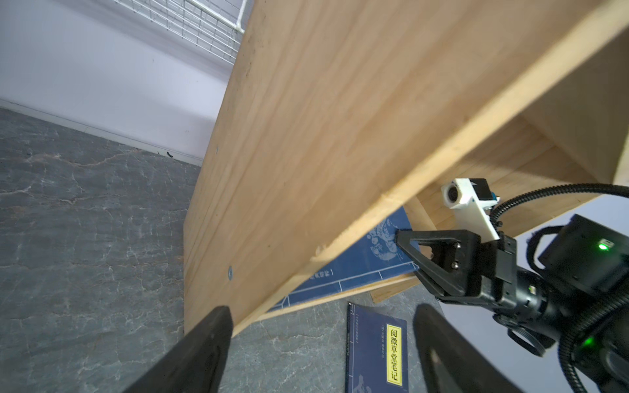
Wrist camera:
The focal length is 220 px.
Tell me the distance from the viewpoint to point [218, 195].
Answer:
Around 22.5 centimeters.
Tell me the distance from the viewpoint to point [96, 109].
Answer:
Around 38.7 centimeters.
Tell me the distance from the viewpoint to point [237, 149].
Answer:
Around 18.9 centimeters.
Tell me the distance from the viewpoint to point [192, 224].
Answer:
Around 31.8 centimeters.
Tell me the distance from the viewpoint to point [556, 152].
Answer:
Around 28.1 centimeters.
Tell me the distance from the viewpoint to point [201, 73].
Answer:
Around 38.1 centimeters.
